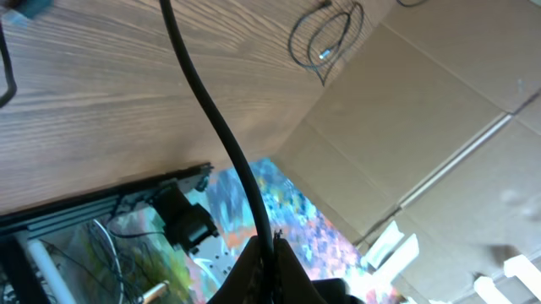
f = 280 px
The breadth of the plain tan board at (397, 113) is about 0.400 m.
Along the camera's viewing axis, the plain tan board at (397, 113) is 0.831 m out.
